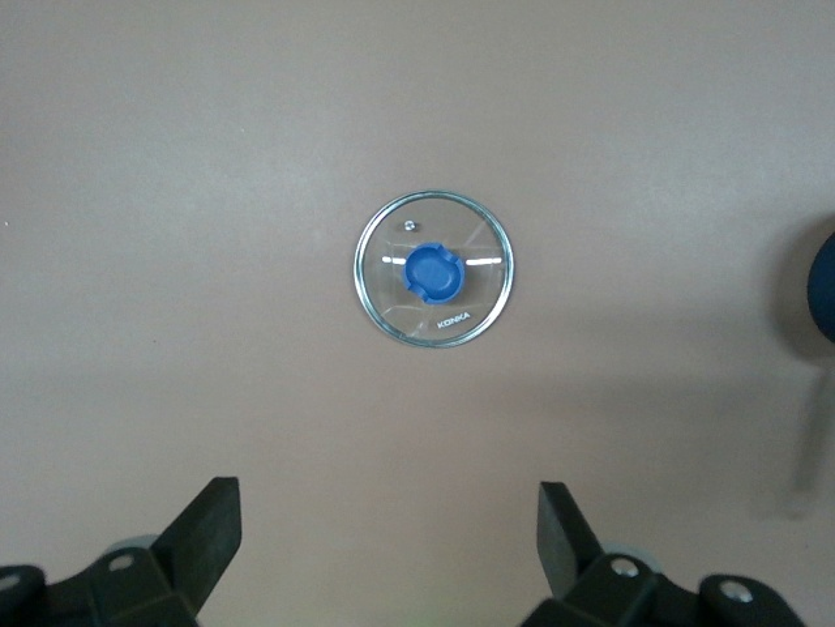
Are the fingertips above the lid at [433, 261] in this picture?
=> No.
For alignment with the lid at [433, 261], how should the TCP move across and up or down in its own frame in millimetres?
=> Right: 22 millimetres, then up: 89 millimetres.
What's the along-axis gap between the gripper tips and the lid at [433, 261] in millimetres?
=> 351 millimetres.
